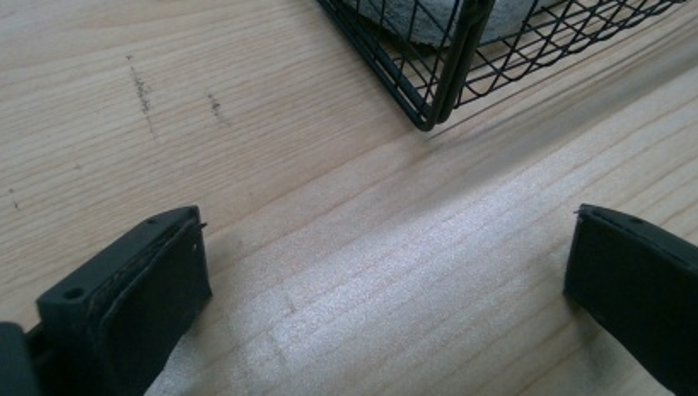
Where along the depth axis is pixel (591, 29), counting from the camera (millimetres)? 141 millimetres
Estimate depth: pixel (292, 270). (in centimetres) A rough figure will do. 10 centimetres
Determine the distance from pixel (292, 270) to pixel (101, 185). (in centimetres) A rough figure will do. 6 centimetres
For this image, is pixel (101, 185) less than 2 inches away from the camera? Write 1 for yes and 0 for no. 0
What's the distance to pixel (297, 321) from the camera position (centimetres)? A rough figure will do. 9 centimetres
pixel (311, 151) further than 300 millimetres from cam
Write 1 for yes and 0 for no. 0
